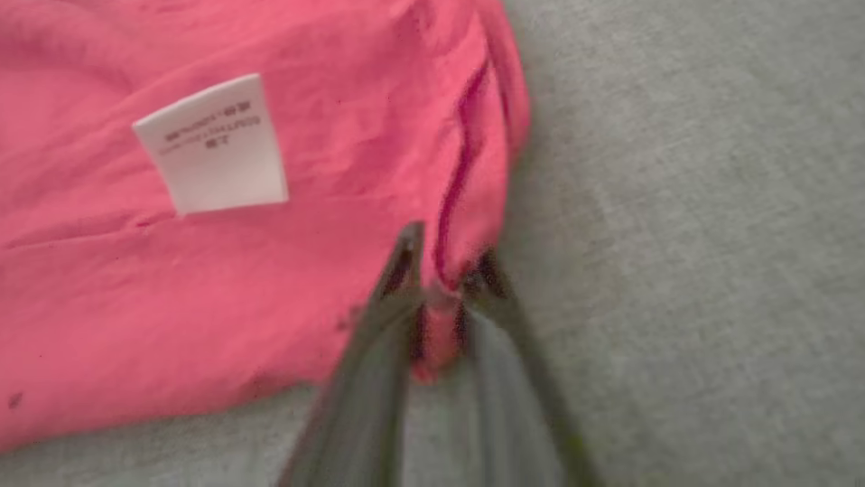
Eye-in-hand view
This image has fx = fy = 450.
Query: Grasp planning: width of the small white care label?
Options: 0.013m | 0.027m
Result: 0.027m
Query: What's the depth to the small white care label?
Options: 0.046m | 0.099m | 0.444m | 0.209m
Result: 0.099m
